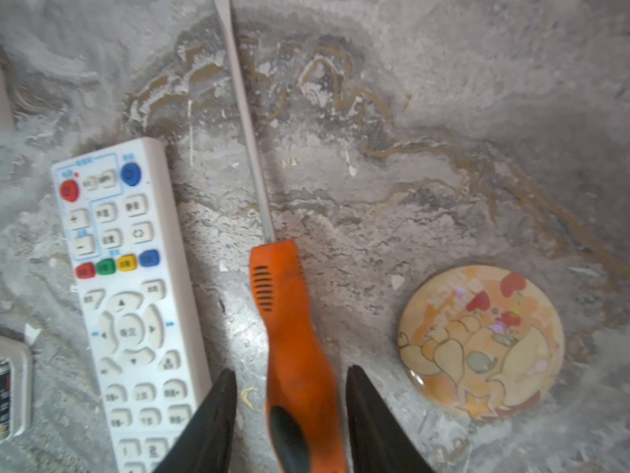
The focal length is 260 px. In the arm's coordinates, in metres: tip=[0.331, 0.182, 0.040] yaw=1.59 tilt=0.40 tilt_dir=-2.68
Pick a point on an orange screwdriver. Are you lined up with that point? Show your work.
Orange screwdriver: pixel (280, 295)
Spot straight below the gripper: (286, 383)
Offset right in the image ≈ -0.003 m
Offset up in the image ≈ 0.029 m
Image right, in the arm's axes = (cos(yaw), sin(yaw)) = (cos(1.59), sin(1.59)) = (-0.019, 1.000)
Image up, in the arm's axes = (-sin(yaw), cos(yaw)) = (-1.000, -0.019)
Move = offset right × image right + offset up × image up = -0.003 × (-0.019, 1.000) + 0.029 × (-1.000, -0.019) = (-0.029, -0.004) m
Goal = tip + move = (0.331, 0.182) + (-0.029, -0.004) = (0.302, 0.178) m
Distance to move = √((-0.029)² + (-0.004)²) = 0.029 m
Lined up (within 0.02 m)? 0.029 ≥ 0.02, so no
